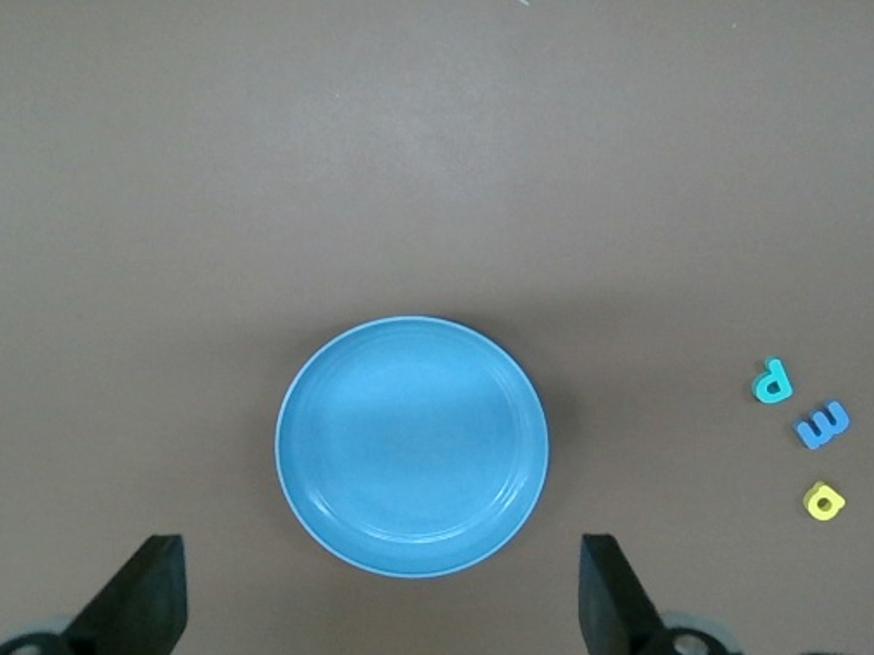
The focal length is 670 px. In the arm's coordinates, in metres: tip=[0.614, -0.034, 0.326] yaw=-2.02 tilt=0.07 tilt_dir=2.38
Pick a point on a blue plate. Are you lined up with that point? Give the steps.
Blue plate: pixel (413, 448)
Where the gripper would land: (422, 315)
Gap right in the image ≈ -0.010 m
Gap up in the image ≈ -0.105 m
Image right, in the arm's axes = (cos(yaw), sin(yaw)) = (cos(-2.02), sin(-2.02)) = (-0.434, -0.901)
Image up, in the arm's axes = (-sin(yaw), cos(yaw)) = (0.901, -0.434)
Move = gap right × image right + gap up × image up = -0.010 × (-0.434, -0.901) + (-0.105) × (0.901, -0.434) = (-0.090, 0.055) m
Goal = tip + move = (0.614, -0.034) + (-0.090, 0.055) = (0.524, 0.021) m
Length of the move = √((-0.090)² + 0.055²) = 0.105 m
Lined up (within 0.02 m)? 0.105 ≥ 0.02, so no
